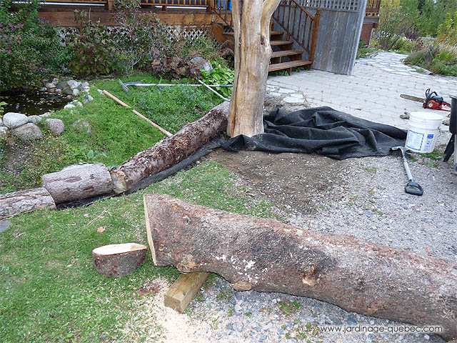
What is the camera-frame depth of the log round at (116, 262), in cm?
189.2
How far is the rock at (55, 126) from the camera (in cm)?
332.0
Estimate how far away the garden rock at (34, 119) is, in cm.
345.0
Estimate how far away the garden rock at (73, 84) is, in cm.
475.0
